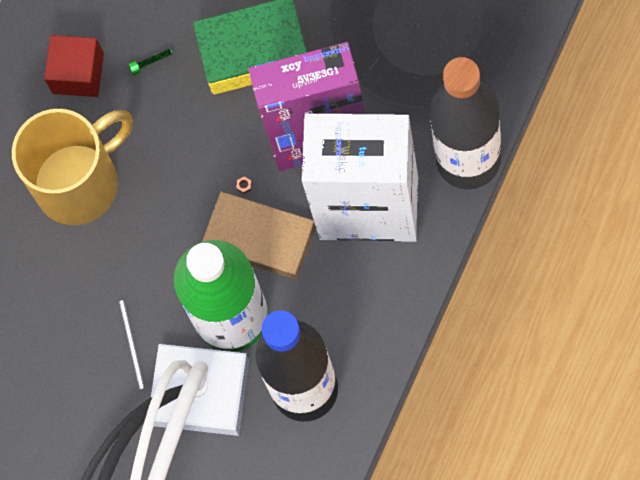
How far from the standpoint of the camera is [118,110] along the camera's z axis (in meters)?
2.255

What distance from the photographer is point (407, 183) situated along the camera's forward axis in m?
2.119

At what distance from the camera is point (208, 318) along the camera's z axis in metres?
2.147

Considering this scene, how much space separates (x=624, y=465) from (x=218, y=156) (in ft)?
2.896

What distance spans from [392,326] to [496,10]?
1.026 feet

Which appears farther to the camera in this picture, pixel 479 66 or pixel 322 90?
pixel 479 66

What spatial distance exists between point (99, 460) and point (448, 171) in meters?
0.408

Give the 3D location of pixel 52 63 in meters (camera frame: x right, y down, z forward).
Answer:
(-0.246, -0.162, 2.311)

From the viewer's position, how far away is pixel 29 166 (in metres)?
2.289

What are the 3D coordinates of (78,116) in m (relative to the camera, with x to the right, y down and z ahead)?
(-0.215, -0.110, 2.232)

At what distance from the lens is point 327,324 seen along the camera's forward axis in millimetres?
2269

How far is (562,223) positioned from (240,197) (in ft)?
2.805

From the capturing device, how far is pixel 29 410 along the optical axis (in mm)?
2270

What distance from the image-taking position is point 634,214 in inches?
121.01

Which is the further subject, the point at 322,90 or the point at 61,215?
the point at 61,215

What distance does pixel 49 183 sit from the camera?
232.2 centimetres
